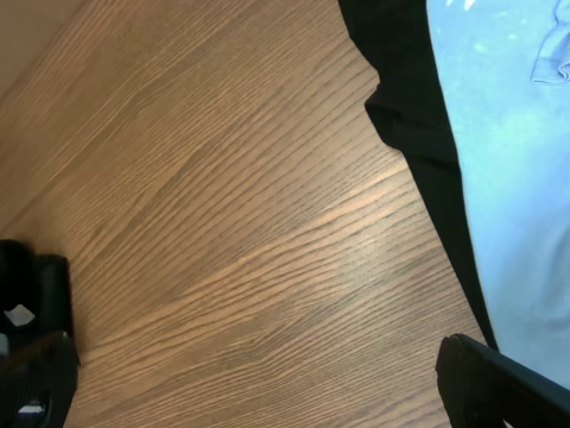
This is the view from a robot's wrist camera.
Query: The point at 227,215 — depth? In meters, please. Leave out the unit.
Result: 0.378
Query: Please report the distance between the lens and the point at 94,394. In meters, please. Leave out the unit.
Result: 0.443
Query: Tell me whether the point at 450,408 is closer to the camera than the point at 352,213.
Result: yes
Query: Can you tell how far the point at 126,120 is from the camera? In meters, please. Leave out the unit.
Result: 0.426
Query: Depth-wise, the point at 287,271 or the point at 550,181: which comes first?
Result: point at 550,181
Query: Distance between the point at 352,213 and the point at 94,394 please
In meters, please. Leave out the unit.
Result: 0.373
